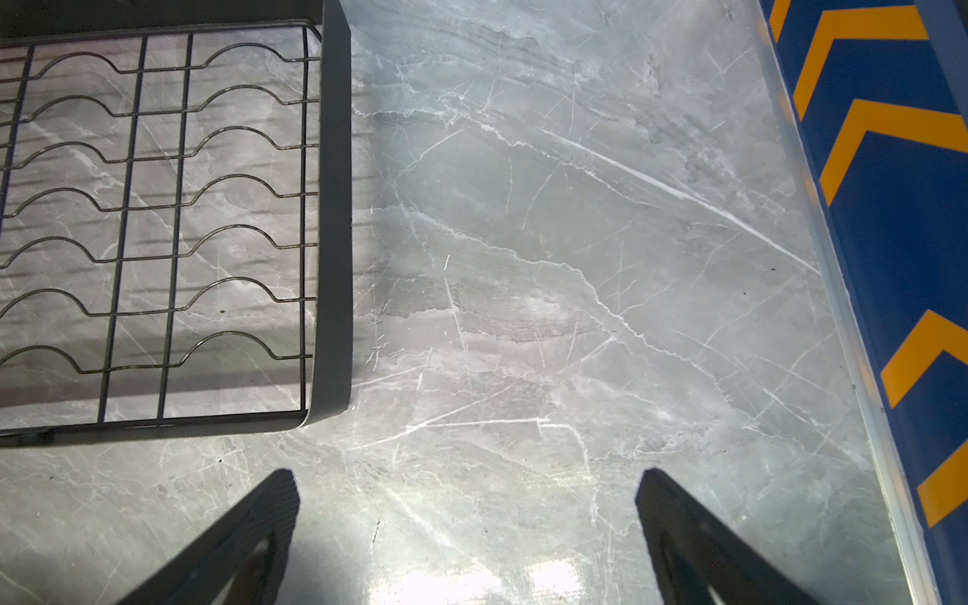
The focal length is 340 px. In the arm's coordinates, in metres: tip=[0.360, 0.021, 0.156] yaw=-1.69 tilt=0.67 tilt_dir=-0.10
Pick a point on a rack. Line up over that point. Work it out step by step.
Rack: at (149, 225)
Spot straight below the gripper: (478, 419)
Error right in the picture: about -0.249 m
Error up in the picture: about 0.130 m
Picture right, in the arm's axes = (cos(yaw), sin(yaw)) = (cos(-1.69), sin(-1.69)) = (-0.119, -0.993)
Picture up, in the arm's axes = (-sin(yaw), cos(yaw)) = (0.993, -0.119)
Move = error right * picture right + error up * picture up = -0.249 * (-0.119, -0.993) + 0.130 * (0.993, -0.119) = (0.159, 0.232) m
Goal = tip + move = (0.360, 0.021) + (0.159, 0.232) = (0.519, 0.253) m
Distance to move = sqrt(0.159^2 + 0.232^2) = 0.281 m
Lined up already (within 0.02 m)? 0.281 >= 0.02, so no
